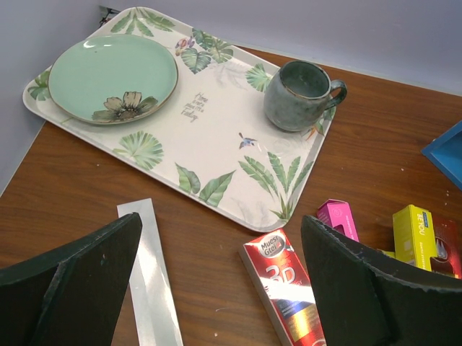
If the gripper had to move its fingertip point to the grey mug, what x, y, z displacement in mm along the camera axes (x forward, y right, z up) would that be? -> (252, 87, 130)
